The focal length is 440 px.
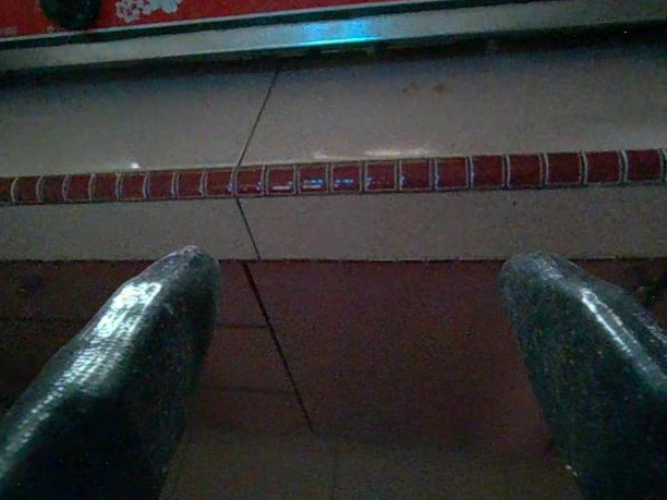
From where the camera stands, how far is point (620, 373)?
0.062 m

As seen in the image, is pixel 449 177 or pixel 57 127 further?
pixel 57 127

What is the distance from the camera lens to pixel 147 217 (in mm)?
292

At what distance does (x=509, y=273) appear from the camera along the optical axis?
98 millimetres

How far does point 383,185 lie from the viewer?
0.247 m

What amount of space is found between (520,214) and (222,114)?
20.8 cm

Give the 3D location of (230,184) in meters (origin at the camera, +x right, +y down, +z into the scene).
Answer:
(-0.062, -0.039, 0.266)

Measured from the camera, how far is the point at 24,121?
1.161 ft

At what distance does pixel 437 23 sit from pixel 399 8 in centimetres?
2.7

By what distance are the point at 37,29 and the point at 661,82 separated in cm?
43.8

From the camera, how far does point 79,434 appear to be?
5.4 centimetres

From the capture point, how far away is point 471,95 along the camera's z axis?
28.1cm

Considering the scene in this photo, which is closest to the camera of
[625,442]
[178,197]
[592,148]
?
[625,442]

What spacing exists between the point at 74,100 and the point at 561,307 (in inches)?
16.03

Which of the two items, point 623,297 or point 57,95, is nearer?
point 623,297

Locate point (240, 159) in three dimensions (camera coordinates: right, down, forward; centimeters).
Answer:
(-5.7, -5.5, 27.1)

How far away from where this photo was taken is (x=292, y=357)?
21.03 inches

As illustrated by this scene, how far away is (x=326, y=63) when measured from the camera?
1.110 feet

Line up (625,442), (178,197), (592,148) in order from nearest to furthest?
(625,442), (592,148), (178,197)

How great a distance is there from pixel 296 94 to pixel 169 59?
10.6 cm

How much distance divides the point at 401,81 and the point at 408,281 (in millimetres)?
160

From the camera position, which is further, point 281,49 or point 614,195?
point 281,49

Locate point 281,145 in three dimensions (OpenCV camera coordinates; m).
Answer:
(-0.032, -0.065, 0.273)
